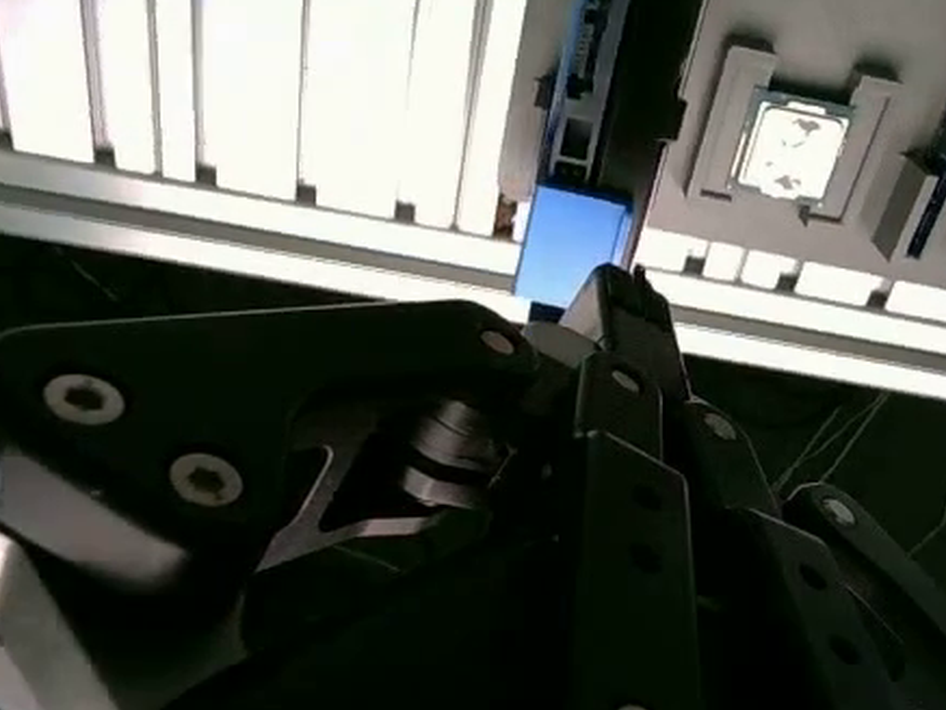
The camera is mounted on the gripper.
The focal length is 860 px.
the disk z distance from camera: 17.9 cm
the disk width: 2.0 cm
